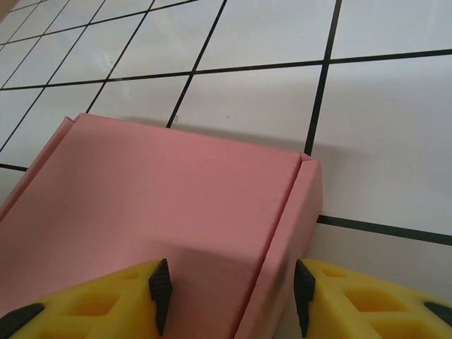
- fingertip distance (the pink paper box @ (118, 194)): 6 centimetres
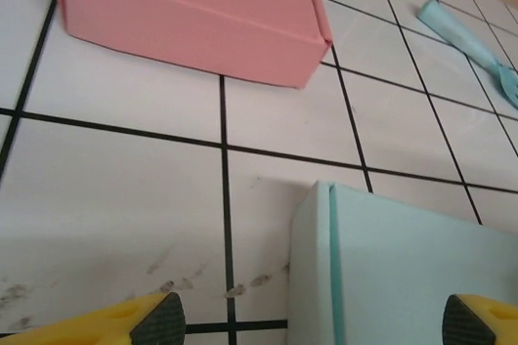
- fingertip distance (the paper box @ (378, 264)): 9 centimetres
